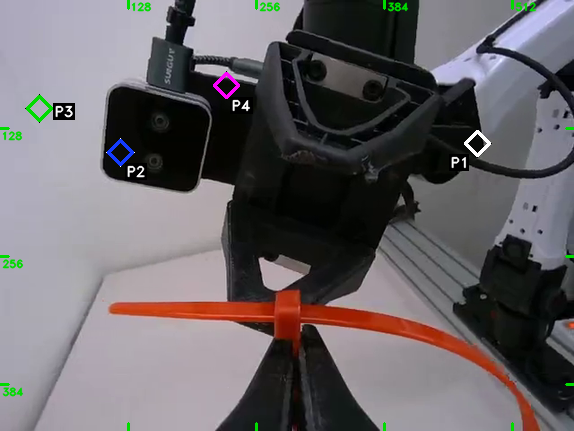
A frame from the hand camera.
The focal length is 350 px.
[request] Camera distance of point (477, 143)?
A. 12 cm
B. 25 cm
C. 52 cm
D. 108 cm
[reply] B
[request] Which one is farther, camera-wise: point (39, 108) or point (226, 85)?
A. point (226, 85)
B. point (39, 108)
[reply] B
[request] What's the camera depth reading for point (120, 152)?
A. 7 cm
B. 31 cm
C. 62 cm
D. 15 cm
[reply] D
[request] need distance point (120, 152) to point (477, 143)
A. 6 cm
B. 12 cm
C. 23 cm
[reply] C
